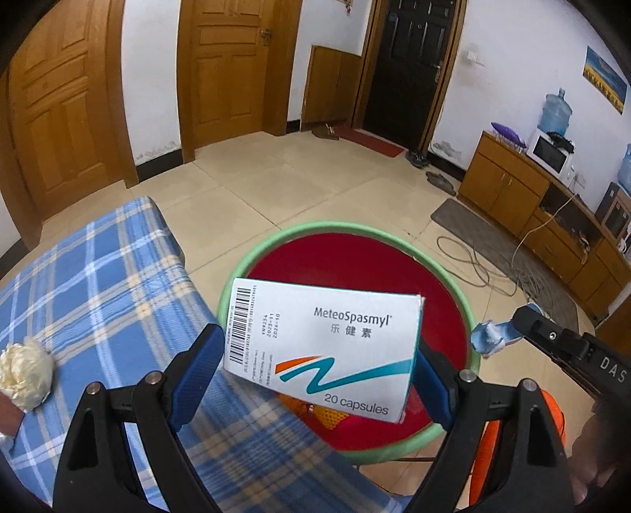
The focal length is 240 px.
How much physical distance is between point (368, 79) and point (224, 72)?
1521mm

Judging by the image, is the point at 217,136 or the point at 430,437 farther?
the point at 217,136

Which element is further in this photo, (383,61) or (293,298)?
(383,61)

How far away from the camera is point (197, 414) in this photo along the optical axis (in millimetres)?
114

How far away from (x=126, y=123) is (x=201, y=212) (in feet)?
2.623

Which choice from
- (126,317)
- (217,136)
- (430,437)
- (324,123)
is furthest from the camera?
(324,123)

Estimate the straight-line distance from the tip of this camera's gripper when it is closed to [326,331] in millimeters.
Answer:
38

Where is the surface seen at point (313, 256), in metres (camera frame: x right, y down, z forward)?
(0.001, -0.005, 0.282)

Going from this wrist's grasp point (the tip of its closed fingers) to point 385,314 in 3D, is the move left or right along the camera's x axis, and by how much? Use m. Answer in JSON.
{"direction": "right", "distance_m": 0.027}

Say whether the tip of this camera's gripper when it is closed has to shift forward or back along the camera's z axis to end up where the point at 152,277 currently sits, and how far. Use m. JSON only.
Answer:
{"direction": "forward", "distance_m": 0.046}

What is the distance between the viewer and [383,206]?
4.332 feet

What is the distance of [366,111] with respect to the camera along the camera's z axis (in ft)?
7.646

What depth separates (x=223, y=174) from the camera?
4.496 feet

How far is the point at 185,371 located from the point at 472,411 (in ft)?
0.314

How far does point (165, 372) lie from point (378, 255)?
0.839 ft

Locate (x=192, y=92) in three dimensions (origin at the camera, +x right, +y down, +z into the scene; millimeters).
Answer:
(-871, -1222, 1281)

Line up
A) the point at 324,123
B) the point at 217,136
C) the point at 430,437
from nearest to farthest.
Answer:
the point at 430,437
the point at 217,136
the point at 324,123

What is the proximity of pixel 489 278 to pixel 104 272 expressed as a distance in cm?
142.9

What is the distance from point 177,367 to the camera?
0.073 metres

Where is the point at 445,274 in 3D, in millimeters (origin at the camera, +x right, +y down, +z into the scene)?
(143, 15, 233)

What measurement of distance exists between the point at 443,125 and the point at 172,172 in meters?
2.280

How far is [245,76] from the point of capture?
1.498m

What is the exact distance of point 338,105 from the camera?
7.020ft

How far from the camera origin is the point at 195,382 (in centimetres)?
7.6

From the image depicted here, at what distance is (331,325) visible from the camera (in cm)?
9.4

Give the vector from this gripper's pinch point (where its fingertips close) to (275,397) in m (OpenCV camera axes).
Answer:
(-0.023, 0.050, 0.002)

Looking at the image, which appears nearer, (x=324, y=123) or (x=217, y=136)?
(x=217, y=136)
